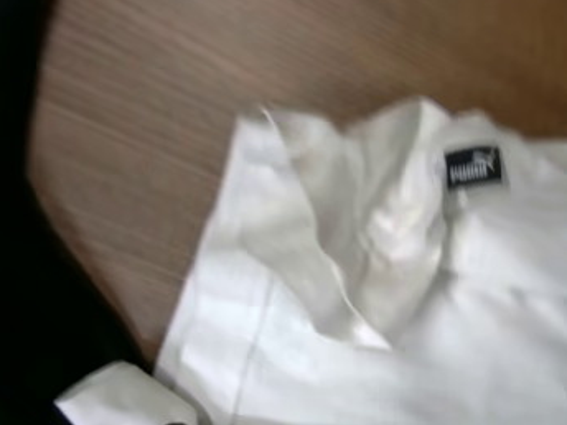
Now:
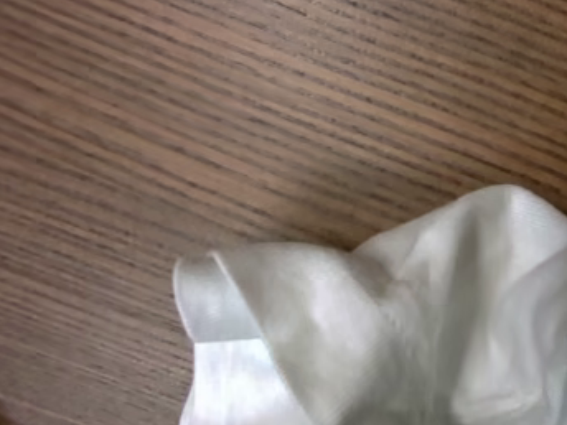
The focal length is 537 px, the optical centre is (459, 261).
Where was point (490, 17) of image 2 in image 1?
[418, 10]
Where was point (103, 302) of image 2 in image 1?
[162, 149]
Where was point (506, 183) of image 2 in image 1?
[419, 94]
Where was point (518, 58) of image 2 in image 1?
[431, 33]
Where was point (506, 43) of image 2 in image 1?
[425, 25]
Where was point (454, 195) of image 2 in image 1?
[391, 102]
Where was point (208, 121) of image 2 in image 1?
[251, 44]
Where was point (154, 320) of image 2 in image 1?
[195, 163]
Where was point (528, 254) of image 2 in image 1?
[427, 127]
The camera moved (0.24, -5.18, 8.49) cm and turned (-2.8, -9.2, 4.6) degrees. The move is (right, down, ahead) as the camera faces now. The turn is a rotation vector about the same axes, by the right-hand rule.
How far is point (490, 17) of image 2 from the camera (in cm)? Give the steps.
Same point in image 1: (418, 10)
Lens distortion: small
With the camera's turn undone = (418, 10) rotated by (2.8, 9.2, -4.6) degrees = (483, -21)
Disparity in y = -21 - 17 = -38 px
Pixels from centre = -21 - 261 = -282 px
Depth = (focal length · move down - pixels from centre · move ahead) / disparity = (537 · (-5.18) - (-282) · 8.49) / (-38) = (-2781.66 - (-2394.18)) / (-38) = -387.48 / (-38) = 10.2 cm
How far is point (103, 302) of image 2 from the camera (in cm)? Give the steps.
Same point in image 1: (162, 149)
Lens distortion: small
With the camera's turn undone = (162, 149) rotated by (2.8, 9.2, -4.6) degrees = (256, 150)
Disparity in x = 256 - 103 = 153 px
Pixels from centre = 256 - 459 = -203 px
Depth = (focal length · move right - pixels from centre · move ahead) / disparity = (537 · 0.24 - (-203) · 8.49) / 153 = (128.88 - (-1723.47)) / 153 = 1852.35 / 153 = 12.1 cm
